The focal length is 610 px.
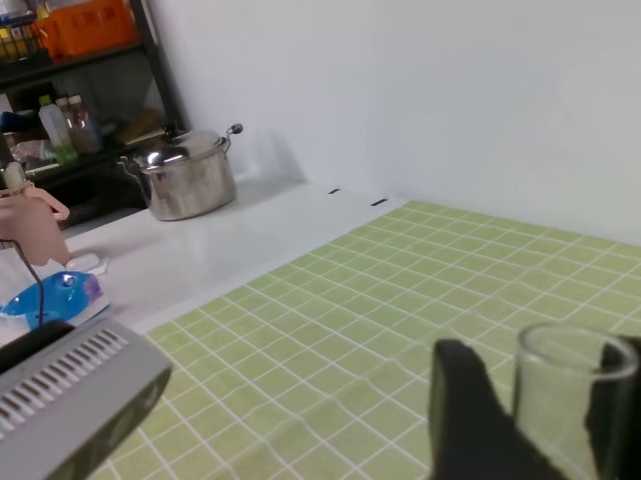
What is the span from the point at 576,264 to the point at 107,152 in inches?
48.99

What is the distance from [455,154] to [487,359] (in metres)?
0.402

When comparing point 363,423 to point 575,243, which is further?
point 575,243

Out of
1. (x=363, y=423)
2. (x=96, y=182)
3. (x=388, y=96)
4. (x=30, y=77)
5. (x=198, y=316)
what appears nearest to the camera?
(x=363, y=423)

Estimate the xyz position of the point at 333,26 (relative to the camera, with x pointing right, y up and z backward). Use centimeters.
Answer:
(3.7, 37.5, -99.4)

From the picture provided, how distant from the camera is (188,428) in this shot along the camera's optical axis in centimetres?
57.9

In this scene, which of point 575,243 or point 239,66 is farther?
point 239,66

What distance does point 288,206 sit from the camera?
1.124 meters

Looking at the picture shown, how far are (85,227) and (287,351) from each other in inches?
36.63

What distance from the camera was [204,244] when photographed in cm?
103.7

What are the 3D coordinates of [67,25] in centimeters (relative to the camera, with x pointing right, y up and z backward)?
(-59.5, 57.0, -150.8)

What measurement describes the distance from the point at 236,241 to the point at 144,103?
3.023 ft

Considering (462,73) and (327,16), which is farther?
(327,16)

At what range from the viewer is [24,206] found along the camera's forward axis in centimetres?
105.2

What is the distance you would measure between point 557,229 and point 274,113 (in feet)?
2.137

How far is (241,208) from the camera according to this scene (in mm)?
1172

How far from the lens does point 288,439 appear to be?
0.534 metres

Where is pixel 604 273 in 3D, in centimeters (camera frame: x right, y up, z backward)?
(32.3, -1.8, -67.4)

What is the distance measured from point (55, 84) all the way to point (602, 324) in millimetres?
1579

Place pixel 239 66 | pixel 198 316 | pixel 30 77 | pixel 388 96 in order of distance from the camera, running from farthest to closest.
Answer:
pixel 30 77, pixel 239 66, pixel 388 96, pixel 198 316

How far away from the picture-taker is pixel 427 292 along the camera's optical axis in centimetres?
72.2

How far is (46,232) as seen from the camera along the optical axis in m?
1.089

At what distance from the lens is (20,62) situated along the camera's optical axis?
58.95 inches
